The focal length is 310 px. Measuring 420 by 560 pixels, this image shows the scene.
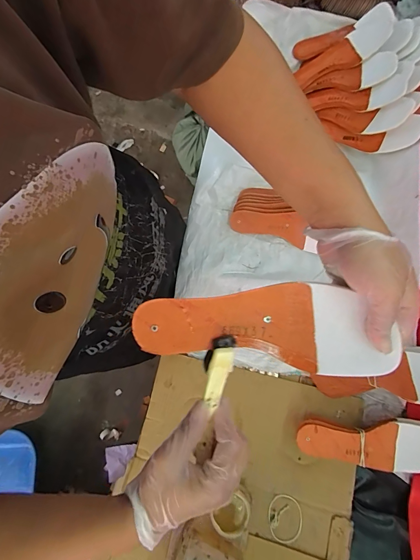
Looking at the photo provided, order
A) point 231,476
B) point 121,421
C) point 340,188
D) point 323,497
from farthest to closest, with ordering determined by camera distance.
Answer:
point 121,421 > point 323,497 > point 231,476 > point 340,188

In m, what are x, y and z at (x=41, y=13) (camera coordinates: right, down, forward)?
(-0.092, -0.145, 0.170)

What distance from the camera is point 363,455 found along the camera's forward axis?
568 mm

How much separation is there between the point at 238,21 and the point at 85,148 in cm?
16.8

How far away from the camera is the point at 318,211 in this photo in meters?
0.27

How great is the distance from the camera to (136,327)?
0.30 meters

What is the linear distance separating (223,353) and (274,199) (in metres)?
0.49

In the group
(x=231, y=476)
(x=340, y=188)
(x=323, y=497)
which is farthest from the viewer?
(x=323, y=497)

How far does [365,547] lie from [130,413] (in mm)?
1007

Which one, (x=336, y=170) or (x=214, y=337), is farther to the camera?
(x=214, y=337)

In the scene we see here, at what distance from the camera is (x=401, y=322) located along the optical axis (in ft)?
0.85

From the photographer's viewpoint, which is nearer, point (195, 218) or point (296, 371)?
point (296, 371)

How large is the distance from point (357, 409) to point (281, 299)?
18.51 inches

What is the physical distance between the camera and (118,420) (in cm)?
135.1

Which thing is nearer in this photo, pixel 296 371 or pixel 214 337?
pixel 214 337

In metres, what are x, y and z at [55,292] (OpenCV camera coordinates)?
(-0.116, 0.009, 0.233)

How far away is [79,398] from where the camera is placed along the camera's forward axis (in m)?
1.36

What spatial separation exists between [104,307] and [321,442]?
0.48 meters

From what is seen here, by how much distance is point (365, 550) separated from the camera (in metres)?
0.58

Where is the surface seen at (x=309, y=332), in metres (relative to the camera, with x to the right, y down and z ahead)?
(0.093, 0.049, 0.290)

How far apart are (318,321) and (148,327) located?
0.16m

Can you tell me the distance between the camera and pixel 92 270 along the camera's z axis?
0.27m

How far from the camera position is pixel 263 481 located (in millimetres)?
613
